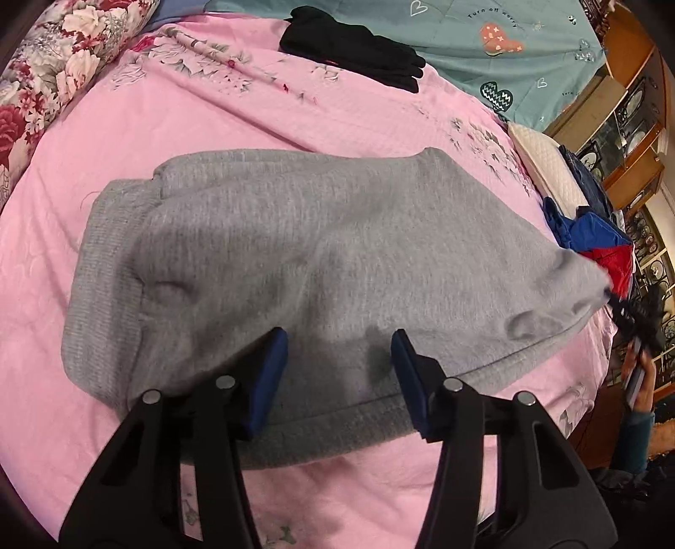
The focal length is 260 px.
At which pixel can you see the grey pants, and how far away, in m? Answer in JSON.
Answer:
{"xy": [321, 254], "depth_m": 0.139}

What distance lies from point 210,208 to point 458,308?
179mm

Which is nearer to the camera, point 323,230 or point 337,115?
point 323,230

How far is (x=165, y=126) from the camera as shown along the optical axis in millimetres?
174

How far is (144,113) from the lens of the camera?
16.9 cm

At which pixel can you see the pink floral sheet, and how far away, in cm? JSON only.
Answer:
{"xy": [177, 123], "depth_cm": 18.2}

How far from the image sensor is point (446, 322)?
172 millimetres

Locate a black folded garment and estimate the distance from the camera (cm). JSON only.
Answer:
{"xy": [355, 47], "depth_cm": 31.1}

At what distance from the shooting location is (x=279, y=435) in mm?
89

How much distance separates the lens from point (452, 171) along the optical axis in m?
0.250

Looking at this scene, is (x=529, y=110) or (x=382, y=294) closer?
(x=382, y=294)

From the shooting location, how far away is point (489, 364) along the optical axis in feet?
0.538

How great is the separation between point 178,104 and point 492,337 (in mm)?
372

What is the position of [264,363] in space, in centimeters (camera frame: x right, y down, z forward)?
(-2.6, 3.4, 8.6)

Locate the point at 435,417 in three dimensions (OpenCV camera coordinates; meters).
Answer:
(0.030, 0.045, 0.066)

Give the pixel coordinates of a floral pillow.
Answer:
(55, 68)

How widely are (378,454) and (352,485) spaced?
0.024 metres

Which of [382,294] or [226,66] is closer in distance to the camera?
[382,294]

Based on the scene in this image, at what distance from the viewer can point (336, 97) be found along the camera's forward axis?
0.959 ft

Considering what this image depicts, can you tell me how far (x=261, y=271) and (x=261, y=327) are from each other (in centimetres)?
2.6

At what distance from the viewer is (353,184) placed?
156mm
